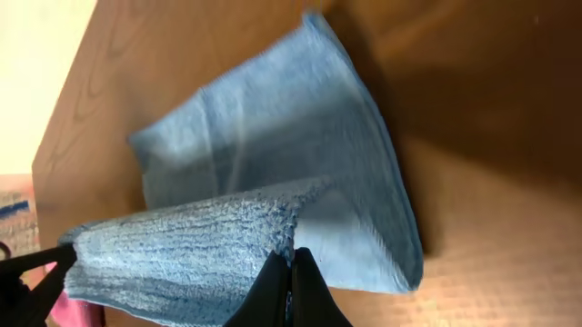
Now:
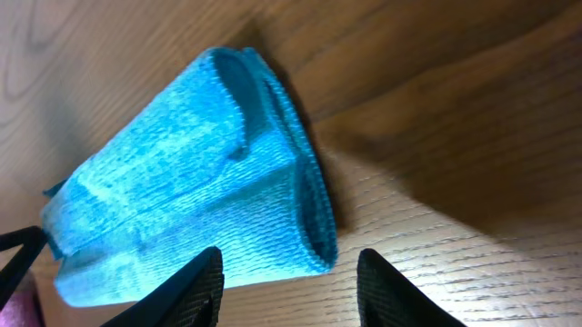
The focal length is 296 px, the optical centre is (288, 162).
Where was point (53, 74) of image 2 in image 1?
[123, 74]
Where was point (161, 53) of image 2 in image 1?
[200, 49]
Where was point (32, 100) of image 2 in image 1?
[106, 95]
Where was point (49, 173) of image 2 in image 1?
[113, 152]
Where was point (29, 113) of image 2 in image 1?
[103, 106]
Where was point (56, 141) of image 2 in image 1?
[121, 125]
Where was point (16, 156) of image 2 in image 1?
[90, 142]
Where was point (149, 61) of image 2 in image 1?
[191, 56]
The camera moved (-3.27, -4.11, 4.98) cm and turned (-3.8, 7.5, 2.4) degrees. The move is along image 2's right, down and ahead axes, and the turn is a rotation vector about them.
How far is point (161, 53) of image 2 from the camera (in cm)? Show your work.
Same point in image 1: (200, 49)
Lens distortion: small
Corrected for the turn = (200, 49) rotated by (3.8, -7.5, -2.4) degrees = (147, 24)
Parallax in y = 24 - 53 = -29 px
Pixels from centre = 24 - 162 = -138 px
Depth = (focal length · move down - pixels from centre · move ahead) / parallax = (296 · (-4.11) - (-138) · 4.98) / (-29) = (-1216.56 - (-687.24)) / (-29) = -529.32 / (-29) = 18.3 cm
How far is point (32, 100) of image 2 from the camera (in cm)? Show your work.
Same point in image 1: (106, 95)
Lens distortion: small
Corrected for the turn = (106, 95) rotated by (3.8, -7.5, -2.4) degrees = (40, 76)
Parallax in y = 76 - 100 = -24 px
Pixels from centre = 76 - 162 = -86 px
Depth = (focal length · move down - pixels from centre · move ahead) / parallax = (296 · (-4.11) - (-86) · 4.98) / (-24) = (-1216.56 - (-428.28)) / (-24) = -788.28 / (-24) = 32.8 cm
